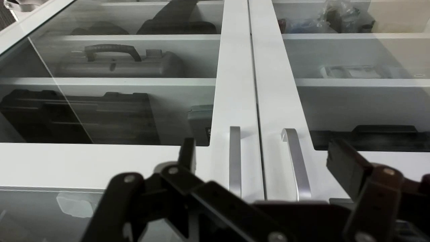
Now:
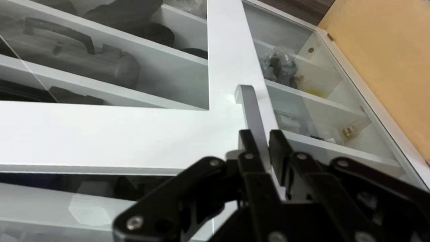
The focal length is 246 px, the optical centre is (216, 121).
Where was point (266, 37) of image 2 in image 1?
out of view
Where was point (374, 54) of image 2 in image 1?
out of view
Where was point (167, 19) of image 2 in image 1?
[205, 13]
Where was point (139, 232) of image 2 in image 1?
on the gripper
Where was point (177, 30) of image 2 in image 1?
[216, 20]
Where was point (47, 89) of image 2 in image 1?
[103, 95]
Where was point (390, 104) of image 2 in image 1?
out of view
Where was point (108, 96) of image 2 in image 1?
[150, 89]
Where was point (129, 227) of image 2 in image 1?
on the gripper
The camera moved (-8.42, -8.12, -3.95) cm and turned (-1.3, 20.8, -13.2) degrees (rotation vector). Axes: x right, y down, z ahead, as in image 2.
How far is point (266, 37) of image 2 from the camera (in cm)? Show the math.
In image 1: out of view, so can't triangulate
Estimated depth ≈ 112.9 cm
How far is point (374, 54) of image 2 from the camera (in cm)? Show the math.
In image 1: out of view, so can't triangulate
Estimated depth ≈ 95.1 cm
